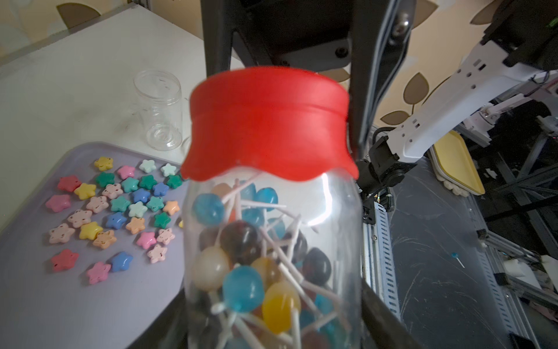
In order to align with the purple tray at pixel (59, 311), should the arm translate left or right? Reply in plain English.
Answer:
With the gripper as reference, the purple tray sits to the left.
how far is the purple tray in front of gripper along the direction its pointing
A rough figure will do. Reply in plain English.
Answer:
Measured along the approach axis, the fingertips are short of the purple tray by 7 cm.
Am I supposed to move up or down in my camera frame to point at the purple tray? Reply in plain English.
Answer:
In the camera picture, the jaws need to travel toward the purple tray by going down.
